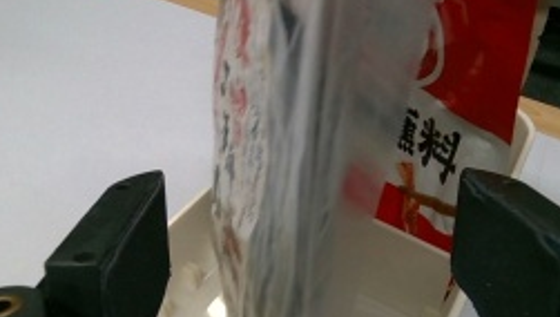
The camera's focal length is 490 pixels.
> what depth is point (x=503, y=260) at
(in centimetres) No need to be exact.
8 cm
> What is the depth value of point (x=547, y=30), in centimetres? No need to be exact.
192 cm
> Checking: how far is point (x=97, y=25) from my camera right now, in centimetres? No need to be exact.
53 cm
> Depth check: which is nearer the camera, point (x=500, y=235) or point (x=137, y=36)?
Point (x=500, y=235)
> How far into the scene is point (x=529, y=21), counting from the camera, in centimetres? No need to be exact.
16 cm
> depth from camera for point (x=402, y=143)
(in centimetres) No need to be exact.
25 cm
